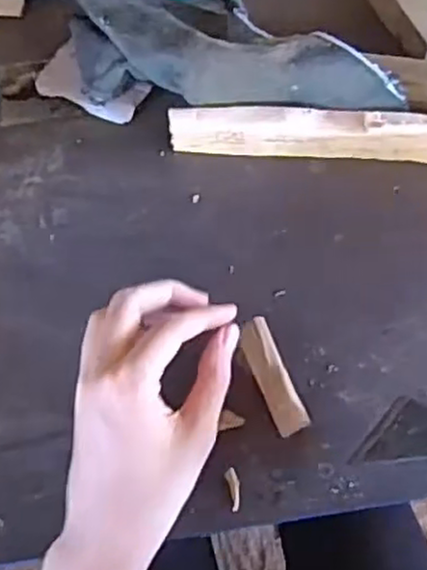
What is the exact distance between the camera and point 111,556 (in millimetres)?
325

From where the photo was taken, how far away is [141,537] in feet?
1.075

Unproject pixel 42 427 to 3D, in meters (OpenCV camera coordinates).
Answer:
(-0.097, 0.081, 0.396)

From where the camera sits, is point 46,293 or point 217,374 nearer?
point 217,374

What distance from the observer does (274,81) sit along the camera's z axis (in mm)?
431

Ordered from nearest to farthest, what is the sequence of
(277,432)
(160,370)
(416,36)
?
(160,370) → (277,432) → (416,36)

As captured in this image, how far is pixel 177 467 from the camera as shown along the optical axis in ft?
1.092

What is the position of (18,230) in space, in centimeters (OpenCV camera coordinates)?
(-12.8, -3.6, 45.3)

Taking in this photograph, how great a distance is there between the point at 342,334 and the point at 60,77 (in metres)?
0.282

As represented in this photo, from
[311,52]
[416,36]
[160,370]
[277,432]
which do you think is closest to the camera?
[160,370]

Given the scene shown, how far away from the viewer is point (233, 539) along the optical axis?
3.514 ft

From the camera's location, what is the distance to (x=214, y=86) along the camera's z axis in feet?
1.446

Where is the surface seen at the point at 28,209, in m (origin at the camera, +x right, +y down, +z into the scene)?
(-0.123, -0.050, 0.460)

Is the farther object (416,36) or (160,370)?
(416,36)

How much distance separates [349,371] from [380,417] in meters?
0.032

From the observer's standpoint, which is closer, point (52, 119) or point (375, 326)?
point (375, 326)

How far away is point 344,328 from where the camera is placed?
418mm

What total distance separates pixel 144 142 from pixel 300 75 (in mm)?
121

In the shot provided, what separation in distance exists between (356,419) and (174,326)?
120 millimetres

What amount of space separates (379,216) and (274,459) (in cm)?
17.8

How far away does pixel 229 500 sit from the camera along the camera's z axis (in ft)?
1.212

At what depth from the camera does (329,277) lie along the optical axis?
0.435 m

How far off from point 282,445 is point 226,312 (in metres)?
0.079
